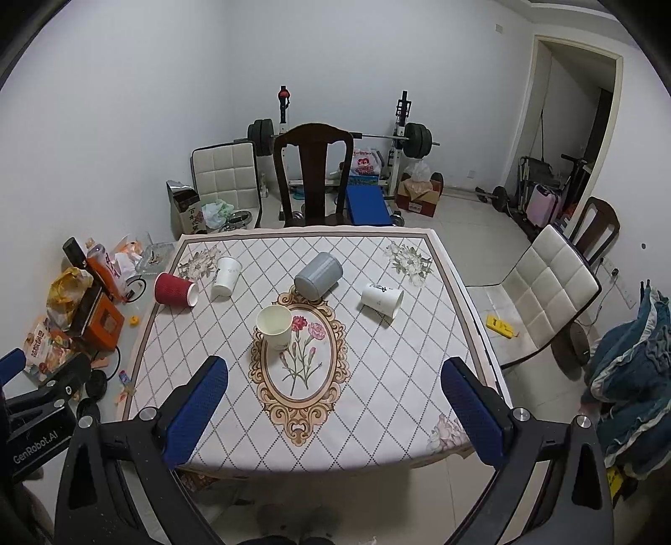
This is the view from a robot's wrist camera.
Which of the red cup at pixel (171, 290) or the white cup at pixel (273, 320) does not have the other one to its right, from the camera's view? -> The white cup.
If someone pokes the left side of the white cup at pixel (273, 320) from the camera's perspective, does it slide closer or farther with respect to the red cup at pixel (171, 290)? -> Farther.
